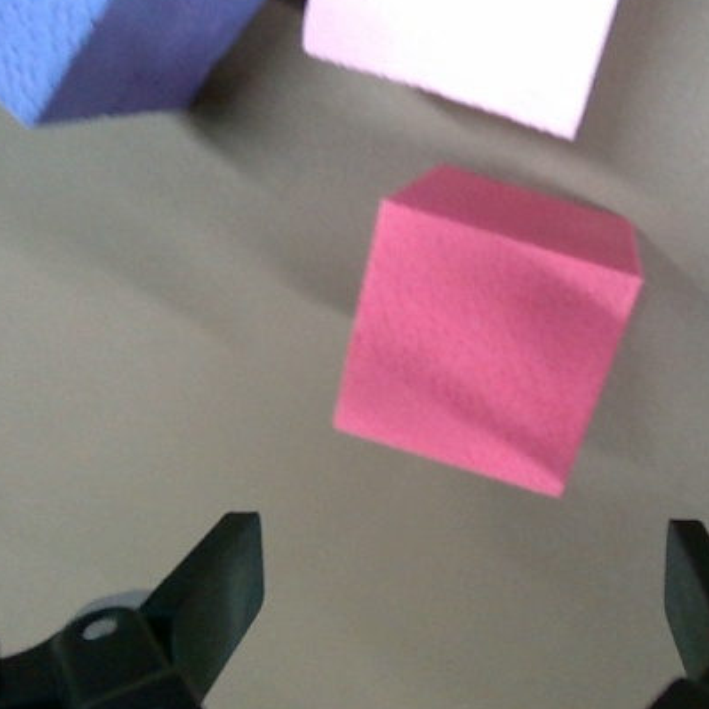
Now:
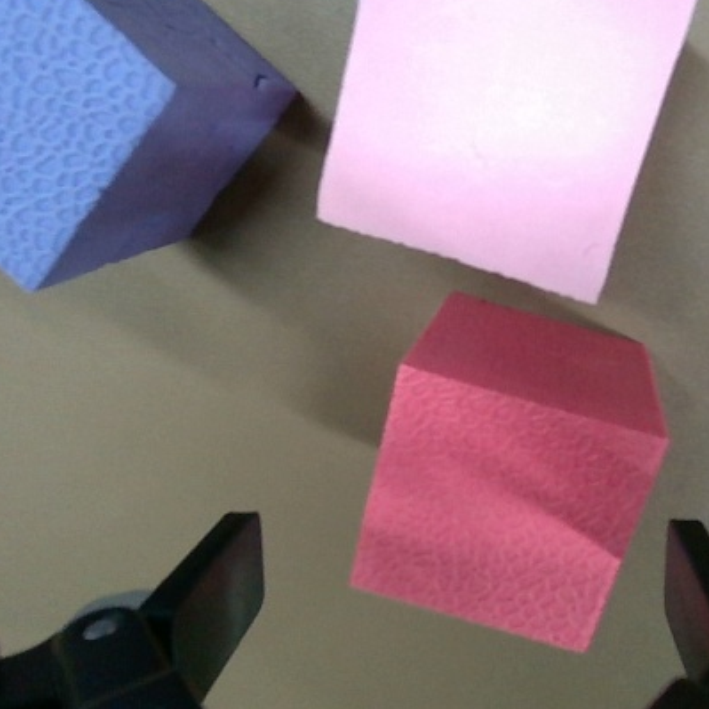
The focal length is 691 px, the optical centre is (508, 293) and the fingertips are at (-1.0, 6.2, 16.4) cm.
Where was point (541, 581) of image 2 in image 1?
[515, 423]
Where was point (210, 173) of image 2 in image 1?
[205, 31]
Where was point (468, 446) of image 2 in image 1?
[447, 284]
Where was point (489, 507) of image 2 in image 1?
[466, 347]
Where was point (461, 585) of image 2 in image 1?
[438, 426]
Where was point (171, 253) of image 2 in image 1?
[169, 123]
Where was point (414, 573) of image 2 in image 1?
[394, 413]
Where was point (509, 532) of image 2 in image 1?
[484, 371]
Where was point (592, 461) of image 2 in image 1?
[568, 301]
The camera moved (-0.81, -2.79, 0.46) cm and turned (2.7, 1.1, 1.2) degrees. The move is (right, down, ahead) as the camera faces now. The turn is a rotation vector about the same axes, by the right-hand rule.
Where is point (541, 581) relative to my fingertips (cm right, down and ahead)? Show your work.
Same point in image 1: (515, 423)
Lens distortion: small
Without the rotation = (515, 423) rotated by (-2.7, -1.1, -1.2) degrees = (505, 457)
Parallax in y = 457 − 581 = -124 px
Pixels from centre = 457 − 293 = 164 px
Depth = (focal length × move down − pixels from centre × move ahead) / parallax = (691 × (-2.79) − 164 × 0.46) / (-124) = (-1927.89 − 75.44) / (-124) = -2003.33 / (-124) = 16.2 cm
Right of the camera = (x − centre x) × depth / focal length = (541 − 508) × 16.2 / 691 = 0.8 cm
Down from the camera = (y − centre y) × depth / focal length = (581 − 293) × 16.2 / 691 = 6.8 cm
Offset = (right, down, depth) − fingertips = (0.8, 6.8, 16.2) − (-1.0, 6.2, 16.4) = (1.8, 0.6, -0.2) cm
Would closing now pinch that exact spot? yes
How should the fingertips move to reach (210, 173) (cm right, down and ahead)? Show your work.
Same point in image 1: (205, 31)
Lens distortion: small
Without the rotation = (205, 31) rotated by (-2.7, -1.1, -1.2) degrees = (189, 72)
Parallax in y = 72 − 173 = -101 px
Pixels from centre = 72 − 293 = -221 px
Depth = (focal length × move down − pixels from centre × move ahead) / parallax = (691 × (-2.79) − (-221) × 0.46) / (-101) = (-1927.89 − (-101.66)) / (-101) = -1826.23 / (-101) = 18.1 cm
Right of the camera = (x − centre x) × depth / focal length = (210 − 508) × 18.1 / 691 = -7.8 cm
Down from the camera = (y − centre y) × depth / focal length = (173 − 293) × 18.1 / 691 = -3.1 cm
Offset = (right, down, depth) − fingertips = (-7.8, -3.1, 18.1) − (-1.0, 6.2, 16.4) = (-6.8, -9.3, 1.7) cm
Would closing now pinch that exact spot? no
